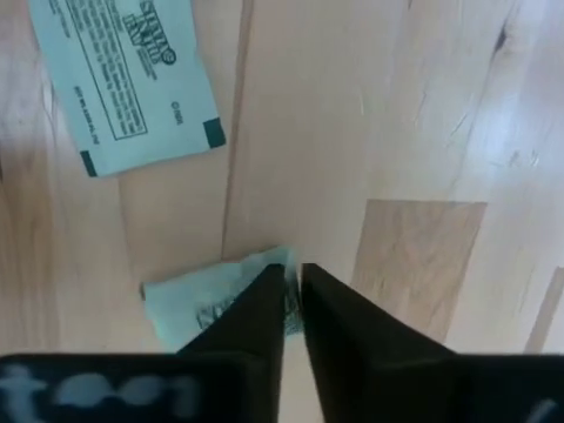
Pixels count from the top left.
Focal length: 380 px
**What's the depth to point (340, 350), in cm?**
Approximately 7.1 centimetres.

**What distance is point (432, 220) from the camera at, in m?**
Approximately 0.128 metres.

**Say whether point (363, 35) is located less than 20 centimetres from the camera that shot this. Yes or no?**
Yes.

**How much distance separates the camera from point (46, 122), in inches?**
Approximately 3.3 inches.

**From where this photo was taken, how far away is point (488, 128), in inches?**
Approximately 4.8 inches.

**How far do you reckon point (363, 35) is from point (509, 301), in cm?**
Approximately 11.8 centimetres.

